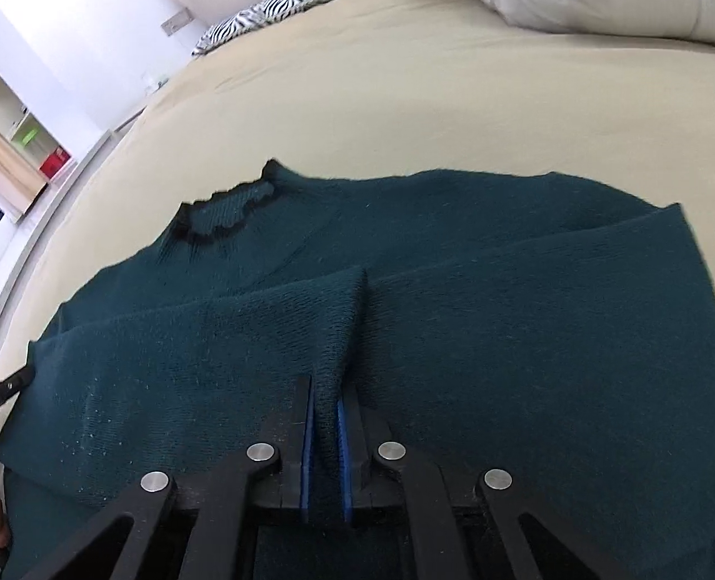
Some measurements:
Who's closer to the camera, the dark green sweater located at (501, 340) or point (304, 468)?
point (304, 468)
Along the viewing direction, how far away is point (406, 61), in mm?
278 millimetres
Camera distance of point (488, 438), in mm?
94 millimetres
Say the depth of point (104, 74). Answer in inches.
45.2 inches
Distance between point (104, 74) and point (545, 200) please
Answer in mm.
2023 millimetres
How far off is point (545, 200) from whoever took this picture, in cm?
13.8 centimetres
